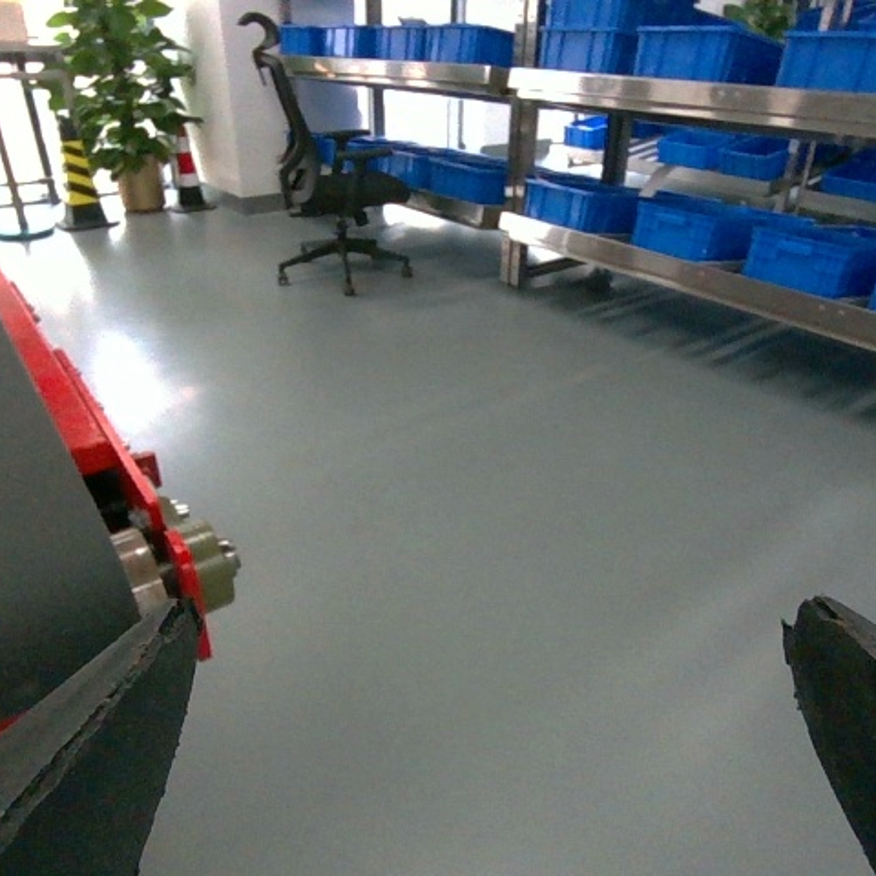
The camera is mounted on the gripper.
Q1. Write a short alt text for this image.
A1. A gripper's view across an open grey floor toward an office chair, a potted plant and shelves of storage bins.

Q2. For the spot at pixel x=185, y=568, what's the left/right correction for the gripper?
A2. Estimate: 165 millimeters left.

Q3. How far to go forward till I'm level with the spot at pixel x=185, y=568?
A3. 290 millimeters.

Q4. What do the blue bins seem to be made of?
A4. The blue bins seem to be made of plastic.

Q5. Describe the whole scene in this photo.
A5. The photo shows an indoor space with a smooth, shiny grey floor and metal shelves along the right. An office chair stands near a pillar, with a leafy potted plant and two striped cones further back on the left. Part of a red and dark grey piece of equipment shows at the left edge, and two dark gripper fingers poke in from the lower corners.

